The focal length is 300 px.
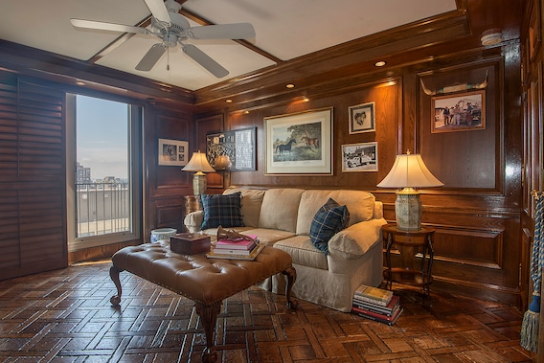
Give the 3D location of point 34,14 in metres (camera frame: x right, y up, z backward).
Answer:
(-1.97, 1.38, -2.48)

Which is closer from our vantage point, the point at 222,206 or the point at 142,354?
the point at 142,354

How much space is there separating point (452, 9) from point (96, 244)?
473 cm

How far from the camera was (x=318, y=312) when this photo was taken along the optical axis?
7.89ft

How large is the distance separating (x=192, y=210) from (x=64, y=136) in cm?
191

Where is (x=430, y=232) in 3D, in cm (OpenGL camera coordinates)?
(136, -44, -259)

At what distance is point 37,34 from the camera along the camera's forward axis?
2.80 meters

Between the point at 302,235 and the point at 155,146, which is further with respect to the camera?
the point at 155,146

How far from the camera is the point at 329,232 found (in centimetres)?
257

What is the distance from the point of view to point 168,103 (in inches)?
187

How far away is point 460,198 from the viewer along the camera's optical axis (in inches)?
111

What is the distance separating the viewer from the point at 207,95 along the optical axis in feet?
15.1

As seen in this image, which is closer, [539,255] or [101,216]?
[539,255]

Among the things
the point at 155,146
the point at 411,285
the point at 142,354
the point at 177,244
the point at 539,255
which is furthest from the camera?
the point at 155,146

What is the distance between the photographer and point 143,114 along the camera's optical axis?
450cm

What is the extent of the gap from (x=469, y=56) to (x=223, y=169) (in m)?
3.33

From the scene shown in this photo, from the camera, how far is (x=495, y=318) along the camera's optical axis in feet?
7.59

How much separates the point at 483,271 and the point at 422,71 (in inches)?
76.9

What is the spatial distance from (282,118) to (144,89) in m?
1.94

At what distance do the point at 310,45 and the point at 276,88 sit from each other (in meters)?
0.91

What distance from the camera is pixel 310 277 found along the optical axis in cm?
259

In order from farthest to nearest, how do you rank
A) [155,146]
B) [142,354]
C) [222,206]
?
[155,146], [222,206], [142,354]

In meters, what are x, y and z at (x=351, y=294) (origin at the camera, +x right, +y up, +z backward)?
(0.64, -0.91, -2.41)
